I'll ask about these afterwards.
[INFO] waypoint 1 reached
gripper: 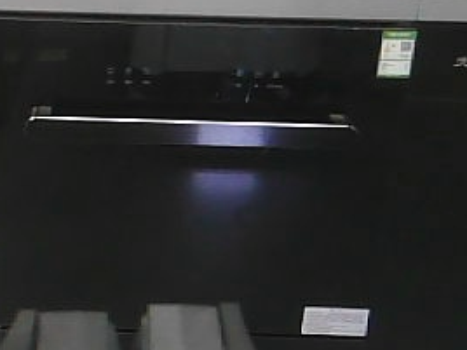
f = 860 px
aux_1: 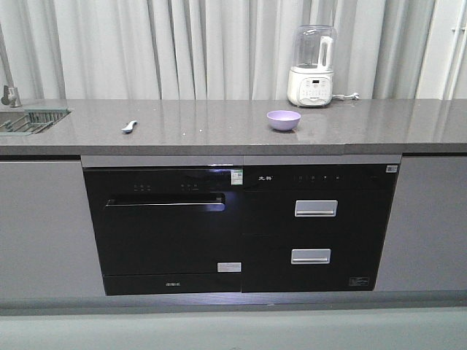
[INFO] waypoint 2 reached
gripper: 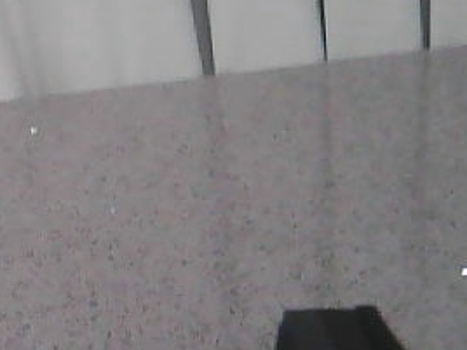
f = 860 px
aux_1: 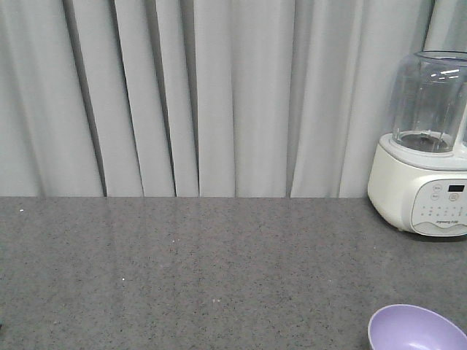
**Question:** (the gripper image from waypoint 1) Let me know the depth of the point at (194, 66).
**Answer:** 3.8 feet.

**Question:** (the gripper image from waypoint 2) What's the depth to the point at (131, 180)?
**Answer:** 2.0 feet.

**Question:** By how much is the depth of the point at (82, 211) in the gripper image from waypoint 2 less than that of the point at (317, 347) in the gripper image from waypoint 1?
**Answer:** 2.6 feet.

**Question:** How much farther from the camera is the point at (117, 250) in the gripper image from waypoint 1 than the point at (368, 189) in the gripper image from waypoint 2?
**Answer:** 2.3 feet.

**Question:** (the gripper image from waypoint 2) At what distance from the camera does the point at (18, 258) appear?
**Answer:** 1.8 feet.

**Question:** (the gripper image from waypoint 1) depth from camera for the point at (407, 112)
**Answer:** 4.0 feet.

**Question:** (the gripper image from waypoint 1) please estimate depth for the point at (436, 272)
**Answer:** 4.4 feet.

